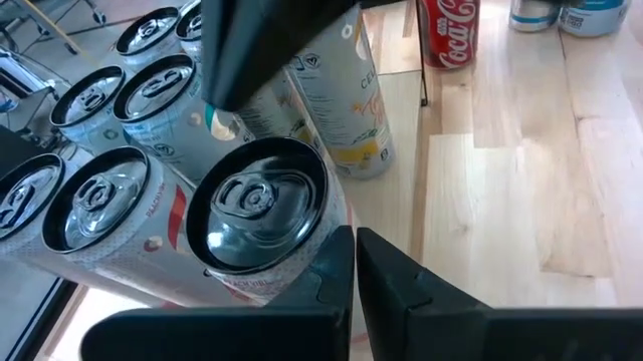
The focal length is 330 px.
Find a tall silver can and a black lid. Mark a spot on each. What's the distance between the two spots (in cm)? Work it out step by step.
Tall silver can: at (113, 226), depth ≈ 12.8 cm
Black lid: at (257, 206), depth ≈ 11.3 cm
Offset across the image ≈ 6.1 cm
Depth offset = 12.8 - 11.3 = 1.5 cm
Distance = sqrt(offset across the image^2 + depth offset^2) = sqrt(6.1^2 + 1.5^2) = 6.3 cm
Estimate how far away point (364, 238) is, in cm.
9.4
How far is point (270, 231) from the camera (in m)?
0.107
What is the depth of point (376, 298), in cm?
7.8
